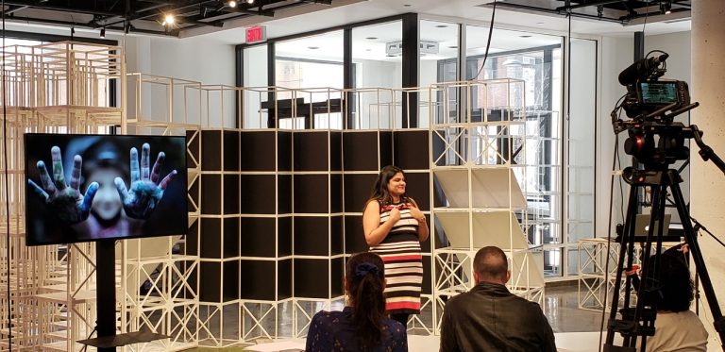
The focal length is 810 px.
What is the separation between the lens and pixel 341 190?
275 inches

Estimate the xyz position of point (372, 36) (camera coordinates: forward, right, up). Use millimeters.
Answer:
(9688, 119, 1677)

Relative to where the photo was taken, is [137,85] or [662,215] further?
[137,85]

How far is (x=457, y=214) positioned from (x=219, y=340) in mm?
2356

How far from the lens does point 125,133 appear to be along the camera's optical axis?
5105mm

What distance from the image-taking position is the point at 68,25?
9.99 metres

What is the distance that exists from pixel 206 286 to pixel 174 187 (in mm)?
2419

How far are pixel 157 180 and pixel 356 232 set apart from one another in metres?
2.73

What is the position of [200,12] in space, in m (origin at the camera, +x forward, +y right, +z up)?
(10.03, -2.01, 2.03)

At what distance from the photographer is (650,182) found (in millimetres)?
3125

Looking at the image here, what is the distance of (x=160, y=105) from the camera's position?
10.9m

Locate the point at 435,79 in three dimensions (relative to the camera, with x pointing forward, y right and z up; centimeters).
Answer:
(953, 86, 114)

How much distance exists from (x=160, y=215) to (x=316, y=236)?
248 centimetres

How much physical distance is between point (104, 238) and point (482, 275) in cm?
224

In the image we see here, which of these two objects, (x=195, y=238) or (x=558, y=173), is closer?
(x=195, y=238)

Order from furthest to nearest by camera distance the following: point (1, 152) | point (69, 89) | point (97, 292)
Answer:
point (1, 152) → point (69, 89) → point (97, 292)

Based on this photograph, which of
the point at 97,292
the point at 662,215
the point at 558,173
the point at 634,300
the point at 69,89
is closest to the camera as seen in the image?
the point at 662,215

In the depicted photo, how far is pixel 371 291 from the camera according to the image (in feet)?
9.43

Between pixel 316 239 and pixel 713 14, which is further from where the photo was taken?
pixel 316 239

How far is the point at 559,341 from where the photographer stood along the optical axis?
559cm

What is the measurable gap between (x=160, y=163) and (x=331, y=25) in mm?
5871

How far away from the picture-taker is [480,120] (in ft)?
33.3

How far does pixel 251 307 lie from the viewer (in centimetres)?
872
